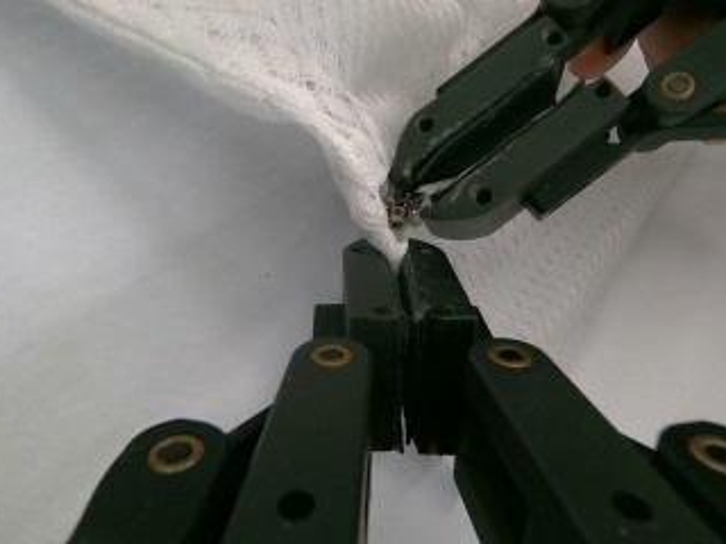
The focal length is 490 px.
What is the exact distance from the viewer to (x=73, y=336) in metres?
0.11

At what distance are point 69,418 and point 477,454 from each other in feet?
0.28

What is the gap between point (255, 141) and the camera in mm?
142

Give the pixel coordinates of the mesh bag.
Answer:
(291, 57)

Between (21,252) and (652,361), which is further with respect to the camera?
(652,361)

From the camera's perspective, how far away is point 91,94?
12.6 cm

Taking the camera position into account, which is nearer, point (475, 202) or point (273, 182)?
point (475, 202)

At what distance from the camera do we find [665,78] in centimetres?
8.8

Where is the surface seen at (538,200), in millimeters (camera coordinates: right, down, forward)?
(34, -14, 98)

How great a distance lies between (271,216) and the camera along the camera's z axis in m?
0.14

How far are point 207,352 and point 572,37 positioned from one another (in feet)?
0.37

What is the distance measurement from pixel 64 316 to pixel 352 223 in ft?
0.27

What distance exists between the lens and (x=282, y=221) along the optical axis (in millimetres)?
139

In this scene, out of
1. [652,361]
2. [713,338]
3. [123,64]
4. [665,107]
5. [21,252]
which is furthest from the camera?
[713,338]

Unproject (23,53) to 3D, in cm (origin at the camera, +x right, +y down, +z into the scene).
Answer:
(-8.7, -5.6, 12.1)

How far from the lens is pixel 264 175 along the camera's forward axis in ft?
0.46

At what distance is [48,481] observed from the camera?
9.8cm
